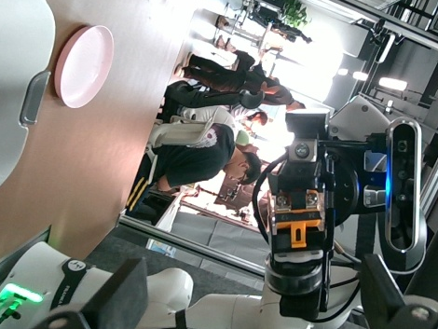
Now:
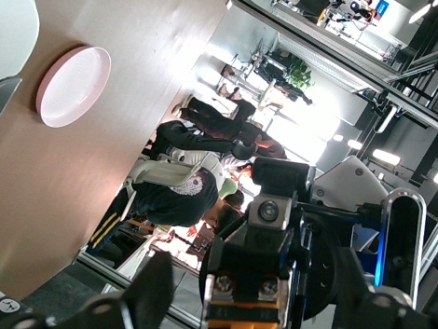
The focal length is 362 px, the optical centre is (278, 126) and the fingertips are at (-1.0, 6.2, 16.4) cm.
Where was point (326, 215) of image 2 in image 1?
[342, 147]
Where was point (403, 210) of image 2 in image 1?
[402, 135]
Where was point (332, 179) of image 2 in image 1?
[343, 118]
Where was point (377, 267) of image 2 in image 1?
[387, 182]
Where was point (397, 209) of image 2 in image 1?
[397, 135]
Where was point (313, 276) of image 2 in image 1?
[338, 193]
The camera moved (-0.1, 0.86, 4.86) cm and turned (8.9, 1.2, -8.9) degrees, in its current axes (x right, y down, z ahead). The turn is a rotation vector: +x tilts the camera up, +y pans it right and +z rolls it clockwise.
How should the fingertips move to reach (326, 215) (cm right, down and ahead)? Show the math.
Same point in image 1: (342, 147)
Lens distortion: small
Without the rotation = (342, 147) rotated by (-8.9, -1.2, 8.9) degrees = (327, 213)
Disparity in y = 213 - 215 = -2 px, too small to triangulate
Depth ≈ 24.8 cm
Right of the camera = (x - centre x) · depth / focal length = (326 - 278) · 24.8 / 362 = 3.3 cm
Down from the camera = (y - centre y) · depth / focal length = (215 - 126) · 24.8 / 362 = 6.1 cm
From the fingertips = (right, down, depth) - fingertips = (3.3, 6.1, 24.8) - (-1.0, 6.2, 16.4) = (4.3, -0.1, 8.4) cm
Between the fingers? no
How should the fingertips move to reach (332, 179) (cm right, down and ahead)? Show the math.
Same point in image 1: (343, 118)
Lens distortion: small
Without the rotation = (343, 118) rotated by (-8.9, -1.2, 8.9) degrees = (332, 184)
Disparity in y = 184 - 179 = 5 px, too small to triangulate
Depth ≈ 29.6 cm
Right of the camera = (x - centre x) · depth / focal length = (332 - 278) · 29.6 / 362 = 4.4 cm
Down from the camera = (y - centre y) · depth / focal length = (179 - 126) · 29.6 / 362 = 4.3 cm
From the fingertips = (right, down, depth) - fingertips = (4.4, 4.3, 29.6) - (-1.0, 6.2, 16.4) = (5.4, -1.9, 13.2) cm
Between the fingers? no
